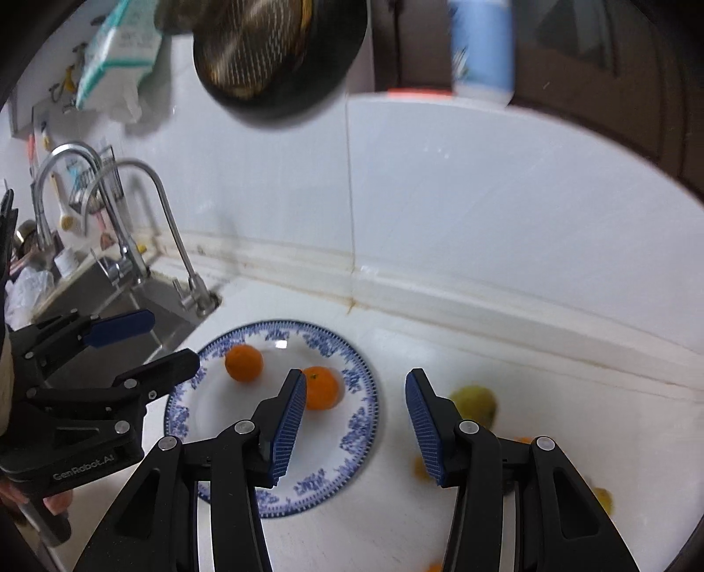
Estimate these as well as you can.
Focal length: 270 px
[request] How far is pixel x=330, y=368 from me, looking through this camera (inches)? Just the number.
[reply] 10.5
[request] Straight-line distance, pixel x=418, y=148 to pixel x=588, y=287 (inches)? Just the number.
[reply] 9.0
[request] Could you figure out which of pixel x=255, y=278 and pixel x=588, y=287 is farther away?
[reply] pixel x=255, y=278
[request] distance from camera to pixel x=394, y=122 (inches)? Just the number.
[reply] 8.2
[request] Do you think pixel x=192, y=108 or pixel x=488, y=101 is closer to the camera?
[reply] pixel x=488, y=101
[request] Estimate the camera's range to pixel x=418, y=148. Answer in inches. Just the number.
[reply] 8.5
